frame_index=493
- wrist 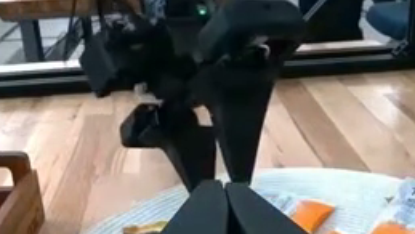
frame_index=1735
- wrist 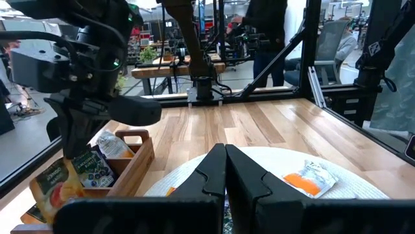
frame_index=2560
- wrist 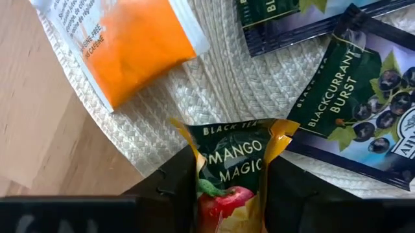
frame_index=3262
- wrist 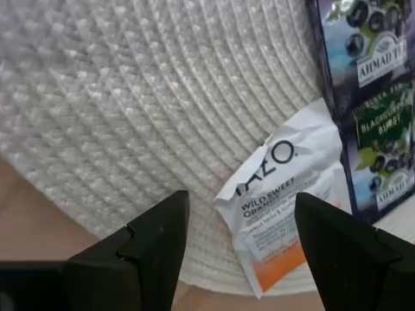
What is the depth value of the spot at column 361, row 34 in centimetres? 11.6 cm
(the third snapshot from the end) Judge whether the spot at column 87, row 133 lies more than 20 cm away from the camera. yes
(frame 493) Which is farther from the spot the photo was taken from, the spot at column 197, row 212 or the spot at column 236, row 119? the spot at column 236, row 119
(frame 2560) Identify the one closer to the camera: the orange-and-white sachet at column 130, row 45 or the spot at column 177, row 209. the spot at column 177, row 209
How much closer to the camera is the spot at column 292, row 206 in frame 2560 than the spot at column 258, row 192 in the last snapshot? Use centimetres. 5.7 cm
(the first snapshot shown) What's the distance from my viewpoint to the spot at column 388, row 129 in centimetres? 59.6 cm
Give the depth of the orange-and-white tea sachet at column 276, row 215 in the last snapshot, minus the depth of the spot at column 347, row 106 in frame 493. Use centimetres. -53.1 cm
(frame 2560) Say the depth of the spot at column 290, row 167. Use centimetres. 7.9 cm
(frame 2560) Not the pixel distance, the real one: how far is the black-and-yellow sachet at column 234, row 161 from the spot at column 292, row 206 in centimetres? 2.3 cm
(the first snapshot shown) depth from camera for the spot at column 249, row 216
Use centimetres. 8.8 cm
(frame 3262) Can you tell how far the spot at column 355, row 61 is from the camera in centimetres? 11.9 cm
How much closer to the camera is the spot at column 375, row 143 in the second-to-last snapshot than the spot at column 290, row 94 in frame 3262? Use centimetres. 2.4 cm
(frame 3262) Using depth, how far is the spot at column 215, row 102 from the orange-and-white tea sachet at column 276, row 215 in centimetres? 6.4 cm
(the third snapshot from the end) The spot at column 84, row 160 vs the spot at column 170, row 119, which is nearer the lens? the spot at column 84, row 160
